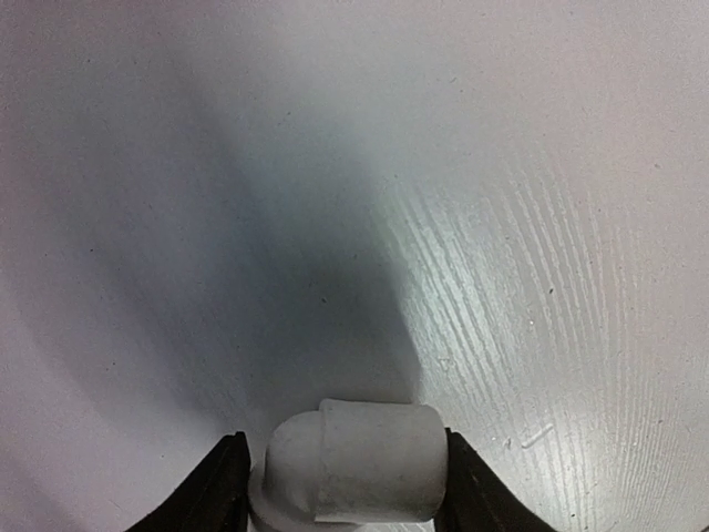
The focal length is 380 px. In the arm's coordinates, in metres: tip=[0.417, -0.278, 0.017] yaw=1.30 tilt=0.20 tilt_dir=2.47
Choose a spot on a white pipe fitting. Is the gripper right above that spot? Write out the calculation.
White pipe fitting: pixel (360, 463)
Spot straight below the gripper: (346, 450)
Error right in the image: about 0.002 m
Error up in the image: about 0.010 m (measured parallel to the ground, though from here the point appears below the landing spot)
Image right, in the arm's axes = (cos(yaw), sin(yaw)) = (cos(1.30), sin(1.30)) = (0.267, 0.964)
Image up, in the arm's axes = (-sin(yaw), cos(yaw)) = (-0.964, 0.267)
Move = error right * image right + error up * image up = 0.002 * (0.267, 0.964) + 0.010 * (-0.964, 0.267) = (-0.009, 0.005) m
New position = tip + move = (0.417, -0.278) + (-0.009, 0.005) = (0.408, -0.273) m
Distance to move = sqrt((-0.009)^2 + 0.005^2) = 0.010 m
Lined up (within 0.02 m)? 0.010 < 0.02, so yes
